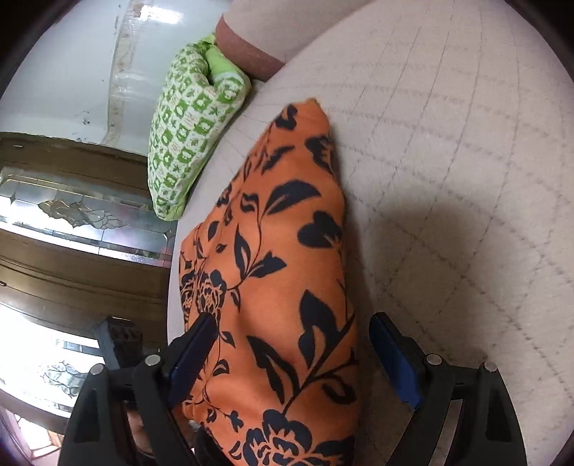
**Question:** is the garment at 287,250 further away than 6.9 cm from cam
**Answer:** yes

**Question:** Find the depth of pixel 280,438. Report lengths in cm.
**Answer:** 8.1

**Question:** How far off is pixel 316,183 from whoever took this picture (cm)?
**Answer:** 12.8

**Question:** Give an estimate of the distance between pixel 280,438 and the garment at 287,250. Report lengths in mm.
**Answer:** 100

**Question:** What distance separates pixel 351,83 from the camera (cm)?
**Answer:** 16.9

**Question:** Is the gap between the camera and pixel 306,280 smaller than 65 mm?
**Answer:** no

